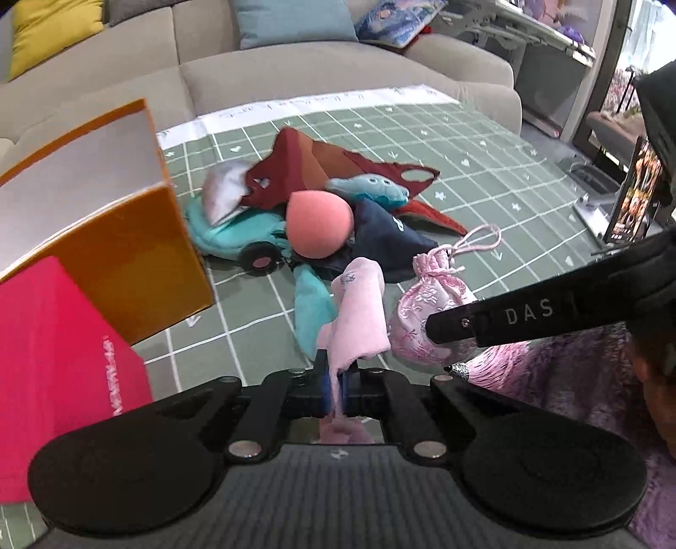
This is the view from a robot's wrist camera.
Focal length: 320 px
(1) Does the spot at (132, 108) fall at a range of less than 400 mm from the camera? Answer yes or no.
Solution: Yes
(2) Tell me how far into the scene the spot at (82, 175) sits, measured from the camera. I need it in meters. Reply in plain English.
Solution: The estimated depth of the spot at (82, 175) from the camera is 0.248 m.
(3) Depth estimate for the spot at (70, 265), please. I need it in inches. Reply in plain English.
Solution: Seen from the camera, the spot at (70, 265) lies at a depth of 5.0 in.
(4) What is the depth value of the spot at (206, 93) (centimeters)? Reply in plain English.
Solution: The estimated depth of the spot at (206, 93) from the camera is 54.6 cm.
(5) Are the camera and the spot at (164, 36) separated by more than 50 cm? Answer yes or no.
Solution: Yes
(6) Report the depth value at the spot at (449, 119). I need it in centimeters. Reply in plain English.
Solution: The depth of the spot at (449, 119) is 48.5 cm.
